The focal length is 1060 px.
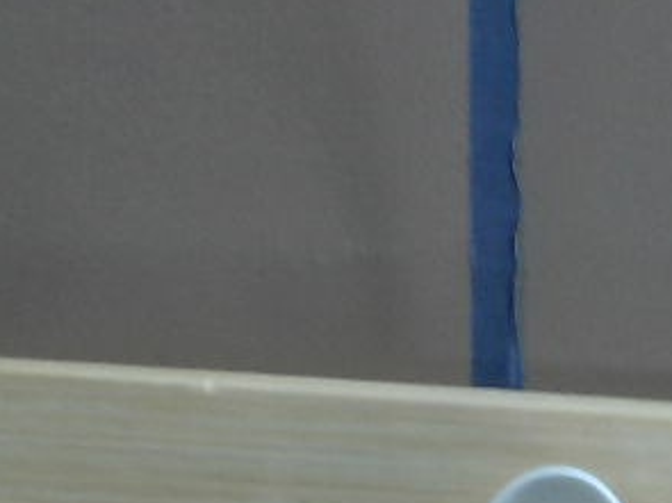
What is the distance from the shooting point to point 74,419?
0.595ft

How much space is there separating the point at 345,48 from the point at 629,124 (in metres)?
0.055

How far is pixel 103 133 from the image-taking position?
20.1 centimetres

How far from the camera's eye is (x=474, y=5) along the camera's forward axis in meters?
0.198

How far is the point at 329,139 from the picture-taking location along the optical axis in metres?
0.198

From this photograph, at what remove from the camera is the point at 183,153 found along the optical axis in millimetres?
199

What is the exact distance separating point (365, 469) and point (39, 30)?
10.1 centimetres

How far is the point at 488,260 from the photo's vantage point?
19.4cm

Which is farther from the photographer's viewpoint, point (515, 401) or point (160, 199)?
point (160, 199)

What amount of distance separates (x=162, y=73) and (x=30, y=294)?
0.047 m

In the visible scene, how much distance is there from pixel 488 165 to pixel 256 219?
0.145 ft

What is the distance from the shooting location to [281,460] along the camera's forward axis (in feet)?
0.586

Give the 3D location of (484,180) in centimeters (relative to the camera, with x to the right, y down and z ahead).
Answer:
(2.8, -1.3, 19.5)

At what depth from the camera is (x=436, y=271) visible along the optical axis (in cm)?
19.4

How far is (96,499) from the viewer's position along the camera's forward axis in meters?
0.180

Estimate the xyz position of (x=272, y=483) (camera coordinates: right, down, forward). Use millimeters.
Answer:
(-10, 38, 178)

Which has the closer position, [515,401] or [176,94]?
[515,401]

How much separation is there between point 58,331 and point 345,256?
0.053 metres

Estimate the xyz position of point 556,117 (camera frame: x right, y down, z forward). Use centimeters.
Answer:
(4.1, -2.5, 19.5)

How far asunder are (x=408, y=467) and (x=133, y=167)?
0.075m
